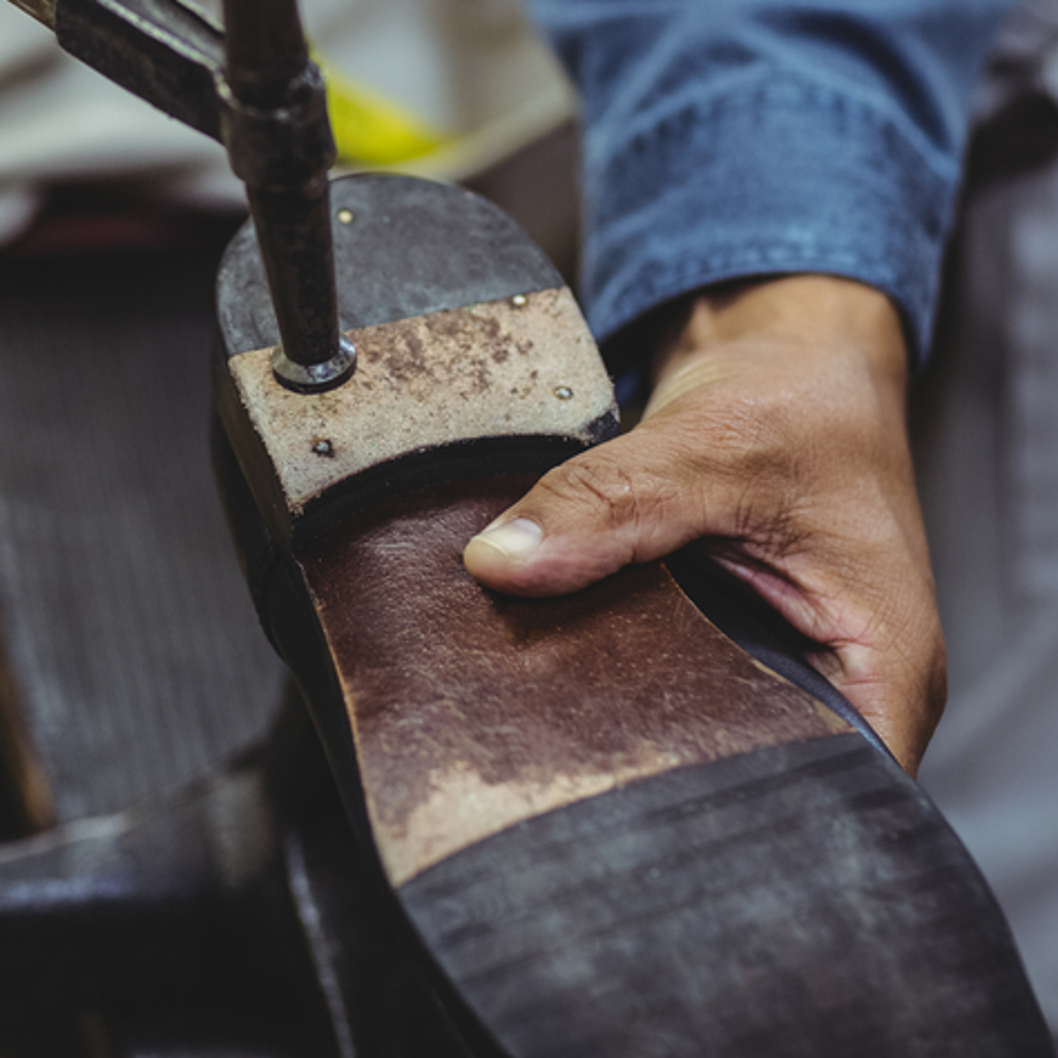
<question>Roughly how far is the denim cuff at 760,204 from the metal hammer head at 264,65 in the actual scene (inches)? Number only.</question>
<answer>7.2</answer>
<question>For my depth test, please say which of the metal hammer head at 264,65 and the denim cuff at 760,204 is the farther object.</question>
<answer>denim cuff</answer>
